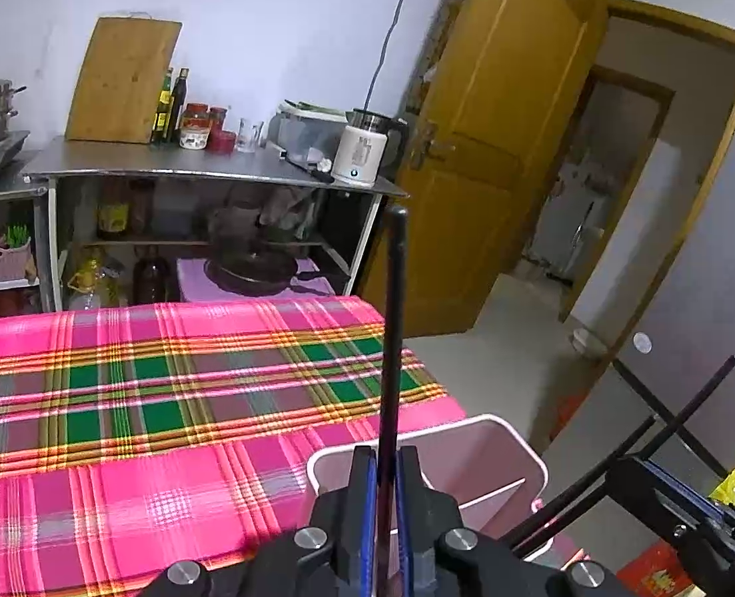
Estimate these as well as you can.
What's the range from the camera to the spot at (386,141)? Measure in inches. Roughly 48.6 in
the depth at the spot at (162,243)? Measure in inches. Roughly 52.1 in
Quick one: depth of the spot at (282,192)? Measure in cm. Roughly 145.8 cm
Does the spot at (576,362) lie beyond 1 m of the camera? Yes
